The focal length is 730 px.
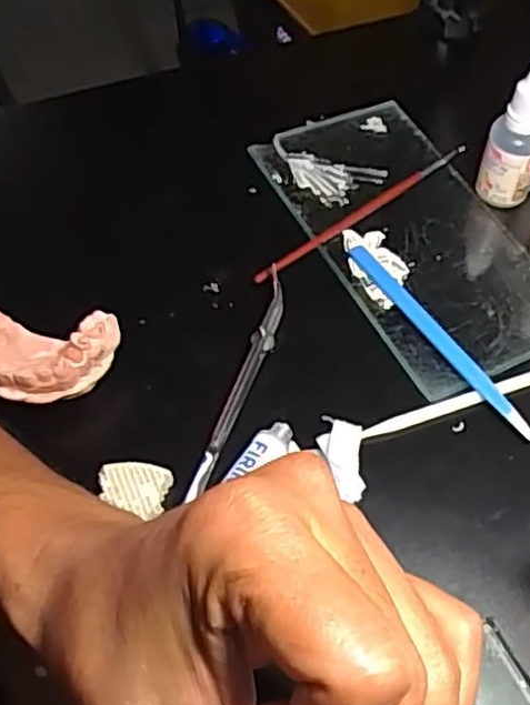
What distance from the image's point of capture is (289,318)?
37.0 cm

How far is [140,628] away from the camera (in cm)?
16.2

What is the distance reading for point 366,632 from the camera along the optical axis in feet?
0.431

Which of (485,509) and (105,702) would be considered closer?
(105,702)

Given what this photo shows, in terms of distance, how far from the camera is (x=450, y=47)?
0.530 metres

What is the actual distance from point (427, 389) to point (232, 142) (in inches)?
7.69

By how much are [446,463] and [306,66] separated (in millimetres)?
287

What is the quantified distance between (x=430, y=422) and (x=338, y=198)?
150mm

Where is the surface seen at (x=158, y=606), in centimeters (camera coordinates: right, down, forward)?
(-2.4, 5.7, 15.9)

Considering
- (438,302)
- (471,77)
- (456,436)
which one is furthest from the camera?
(471,77)

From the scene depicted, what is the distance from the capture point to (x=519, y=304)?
1.232 ft

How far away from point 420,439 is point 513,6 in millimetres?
367

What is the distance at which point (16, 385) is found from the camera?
32.2 cm

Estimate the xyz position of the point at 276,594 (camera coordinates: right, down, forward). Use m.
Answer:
(0.002, 0.047, 0.138)

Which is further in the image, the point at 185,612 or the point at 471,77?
the point at 471,77

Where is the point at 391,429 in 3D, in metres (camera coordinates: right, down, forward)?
(0.059, 0.036, 0.334)

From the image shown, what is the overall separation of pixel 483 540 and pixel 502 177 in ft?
0.684

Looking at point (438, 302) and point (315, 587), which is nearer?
point (315, 587)

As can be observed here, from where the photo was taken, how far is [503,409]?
1.087ft

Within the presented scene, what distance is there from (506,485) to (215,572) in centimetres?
21.1

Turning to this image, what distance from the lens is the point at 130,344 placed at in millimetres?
371

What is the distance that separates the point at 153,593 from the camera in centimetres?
16.0

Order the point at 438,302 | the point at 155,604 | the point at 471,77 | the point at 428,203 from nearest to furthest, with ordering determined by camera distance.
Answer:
the point at 155,604
the point at 438,302
the point at 428,203
the point at 471,77
